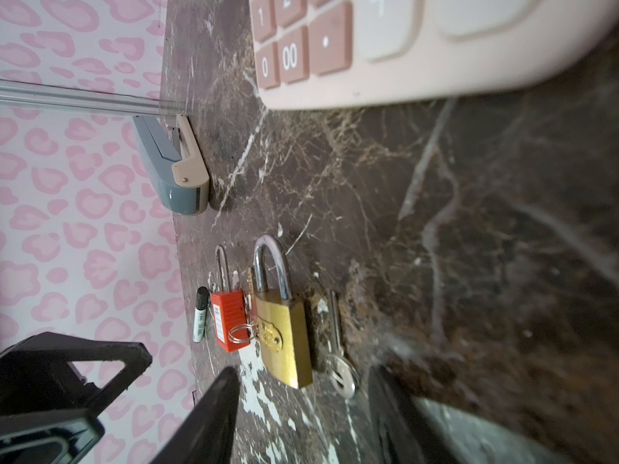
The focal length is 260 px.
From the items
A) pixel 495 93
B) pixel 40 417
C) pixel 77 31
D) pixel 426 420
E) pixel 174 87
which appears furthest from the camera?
pixel 77 31

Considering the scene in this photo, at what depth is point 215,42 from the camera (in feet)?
0.709

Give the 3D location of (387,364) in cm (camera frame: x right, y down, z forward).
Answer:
(2.8, 4.4, 9.3)

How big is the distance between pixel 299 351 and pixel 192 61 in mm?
312

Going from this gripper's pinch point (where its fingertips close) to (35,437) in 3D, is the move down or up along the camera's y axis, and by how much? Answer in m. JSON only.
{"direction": "down", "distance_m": 0.032}

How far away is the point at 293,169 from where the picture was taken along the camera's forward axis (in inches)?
5.21

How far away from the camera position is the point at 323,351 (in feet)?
0.417

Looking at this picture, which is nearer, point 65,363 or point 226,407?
point 226,407

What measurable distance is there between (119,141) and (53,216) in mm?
225

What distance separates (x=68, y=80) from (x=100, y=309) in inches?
19.51

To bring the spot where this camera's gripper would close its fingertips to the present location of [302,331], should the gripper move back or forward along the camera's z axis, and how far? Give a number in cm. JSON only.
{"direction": "forward", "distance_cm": 3.4}

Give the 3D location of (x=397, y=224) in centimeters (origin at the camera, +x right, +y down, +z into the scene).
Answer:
(2.8, -0.2, 8.3)

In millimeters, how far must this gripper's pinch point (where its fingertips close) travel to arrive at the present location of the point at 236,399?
26

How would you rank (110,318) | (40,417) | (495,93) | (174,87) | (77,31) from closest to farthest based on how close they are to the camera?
(495,93) < (40,417) < (174,87) < (77,31) < (110,318)

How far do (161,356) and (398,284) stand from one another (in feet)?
2.573

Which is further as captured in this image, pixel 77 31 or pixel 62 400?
pixel 77 31

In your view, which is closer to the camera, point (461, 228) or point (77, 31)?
point (461, 228)

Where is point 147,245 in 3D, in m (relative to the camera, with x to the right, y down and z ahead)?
(-0.429, 0.035, 0.679)

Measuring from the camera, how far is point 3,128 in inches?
21.59

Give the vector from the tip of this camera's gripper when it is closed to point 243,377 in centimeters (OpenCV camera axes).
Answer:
(-6.3, 8.5, 16.3)

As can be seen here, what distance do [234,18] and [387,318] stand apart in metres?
0.199

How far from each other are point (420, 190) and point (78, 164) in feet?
2.663

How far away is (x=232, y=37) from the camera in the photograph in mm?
182

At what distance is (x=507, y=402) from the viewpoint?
2.45 inches

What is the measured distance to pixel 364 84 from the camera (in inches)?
2.78

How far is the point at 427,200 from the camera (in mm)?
74

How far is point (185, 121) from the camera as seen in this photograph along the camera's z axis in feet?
1.119
